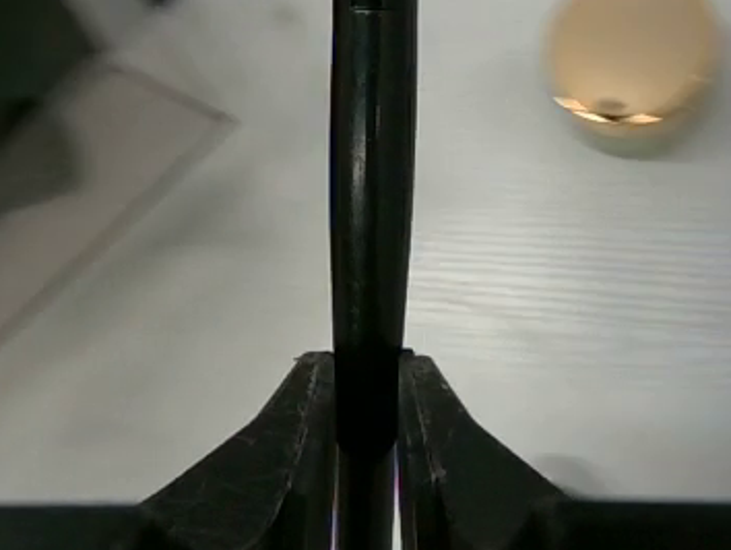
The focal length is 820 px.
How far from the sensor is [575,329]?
0.31 meters

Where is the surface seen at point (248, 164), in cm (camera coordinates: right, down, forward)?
(-5.2, -5.0, 36.5)

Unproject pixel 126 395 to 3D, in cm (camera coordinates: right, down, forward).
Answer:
(-11.0, 5.6, 37.6)

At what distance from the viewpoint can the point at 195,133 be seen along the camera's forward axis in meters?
0.38

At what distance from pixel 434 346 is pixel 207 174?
0.436 feet

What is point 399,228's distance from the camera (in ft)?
0.41

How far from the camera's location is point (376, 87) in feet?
0.38

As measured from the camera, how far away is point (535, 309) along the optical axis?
12.27 inches

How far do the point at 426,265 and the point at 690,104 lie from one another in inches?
4.59

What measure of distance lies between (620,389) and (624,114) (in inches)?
3.95

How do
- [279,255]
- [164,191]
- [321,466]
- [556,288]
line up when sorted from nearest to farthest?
[321,466], [556,288], [279,255], [164,191]

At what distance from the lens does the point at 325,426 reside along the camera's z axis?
4.30 inches

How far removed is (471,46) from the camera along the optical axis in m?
0.33

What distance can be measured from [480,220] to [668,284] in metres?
0.07

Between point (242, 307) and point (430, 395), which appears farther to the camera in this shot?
point (242, 307)

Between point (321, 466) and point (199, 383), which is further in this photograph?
point (199, 383)

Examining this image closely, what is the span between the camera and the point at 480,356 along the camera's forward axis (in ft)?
1.04

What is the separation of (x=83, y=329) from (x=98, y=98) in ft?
0.37

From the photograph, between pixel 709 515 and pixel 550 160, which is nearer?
pixel 709 515

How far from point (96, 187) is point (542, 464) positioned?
9.63 inches

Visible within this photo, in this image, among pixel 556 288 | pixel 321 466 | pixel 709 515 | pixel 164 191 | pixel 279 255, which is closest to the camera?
pixel 709 515

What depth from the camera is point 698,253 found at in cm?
29.2

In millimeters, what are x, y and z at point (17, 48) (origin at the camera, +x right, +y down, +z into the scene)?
(-162, -105, 376)
